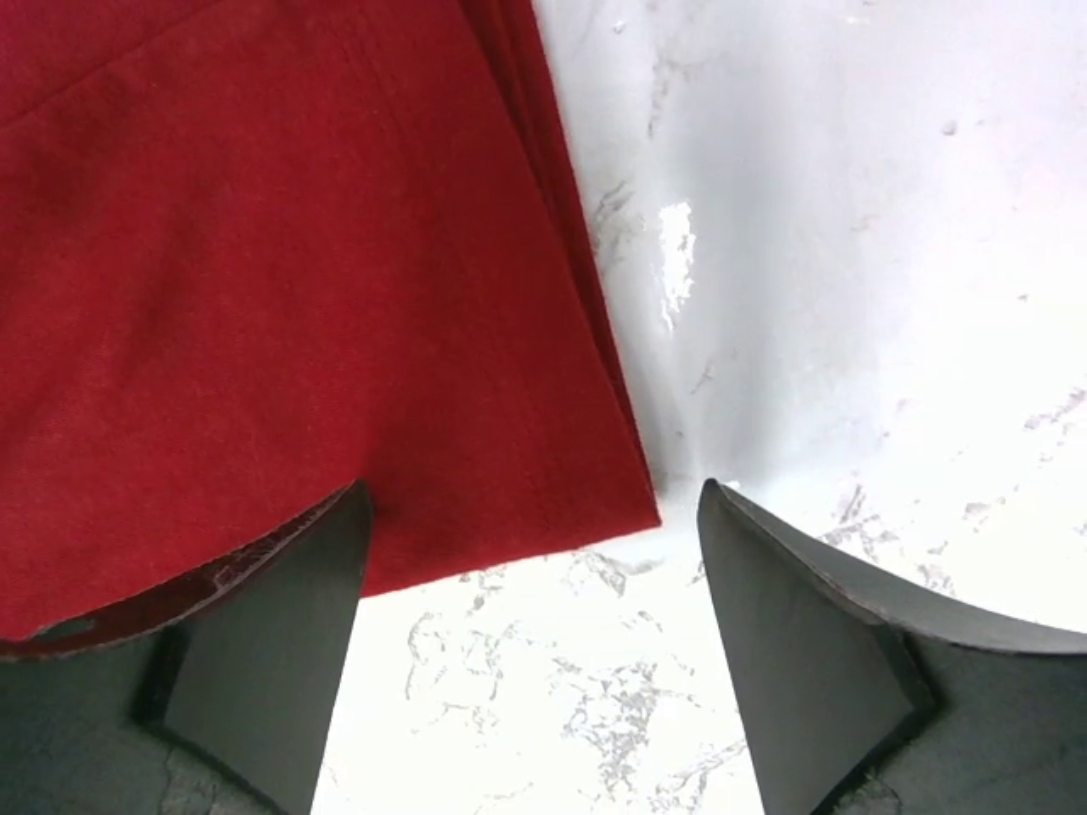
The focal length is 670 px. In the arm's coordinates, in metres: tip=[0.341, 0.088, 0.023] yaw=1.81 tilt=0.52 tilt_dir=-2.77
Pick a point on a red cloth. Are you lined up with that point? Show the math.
Red cloth: pixel (296, 262)
Spot straight below the gripper: (533, 489)
Offset right in the picture ≈ -0.050 m
Offset up in the picture ≈ 0.051 m
Picture right, in the arm's axes = (cos(yaw), sin(yaw)) = (cos(1.81), sin(1.81)) = (-0.237, 0.972)
Picture up, in the arm's axes = (-sin(yaw), cos(yaw)) = (-0.972, -0.237)
Move = offset right × picture right + offset up × picture up = -0.050 × (-0.237, 0.972) + 0.051 × (-0.972, -0.237) = (-0.038, -0.061) m
New position = tip + move = (0.341, 0.088) + (-0.038, -0.061) = (0.303, 0.027) m
Distance to move = √((-0.038)² + (-0.061)²) = 0.072 m
Lined up (within 0.02 m)? 0.072 ≥ 0.02, so no
